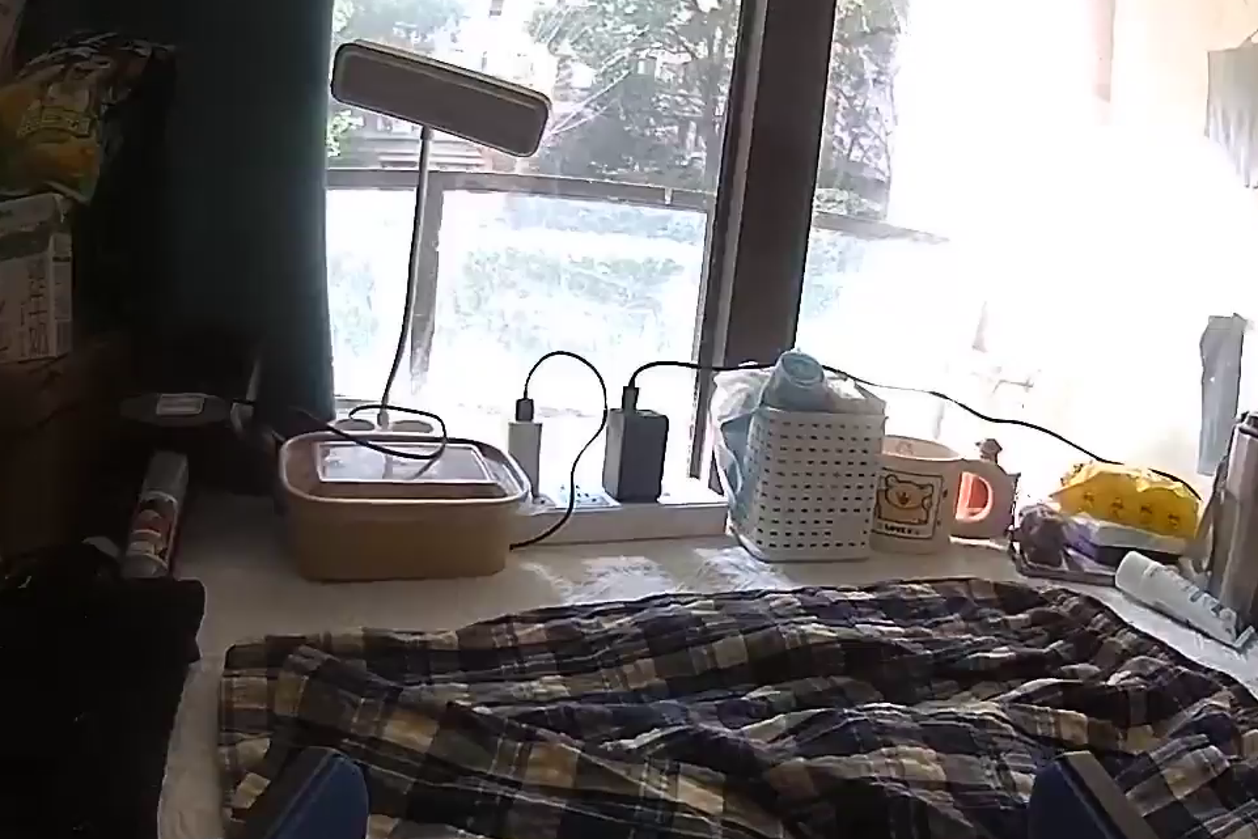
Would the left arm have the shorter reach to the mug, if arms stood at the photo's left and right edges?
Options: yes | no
no
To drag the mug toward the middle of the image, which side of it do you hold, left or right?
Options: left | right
left
